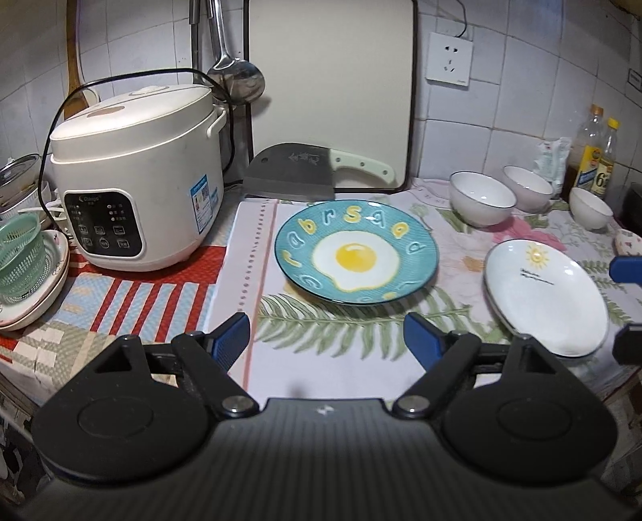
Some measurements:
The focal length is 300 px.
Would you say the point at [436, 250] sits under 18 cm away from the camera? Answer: nope
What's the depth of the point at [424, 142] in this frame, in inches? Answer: 21 in
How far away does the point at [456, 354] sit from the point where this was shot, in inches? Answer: 3 in
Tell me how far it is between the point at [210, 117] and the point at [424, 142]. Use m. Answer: 0.39 m
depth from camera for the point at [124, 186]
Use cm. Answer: 26 cm
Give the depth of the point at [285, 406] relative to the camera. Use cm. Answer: 6 cm
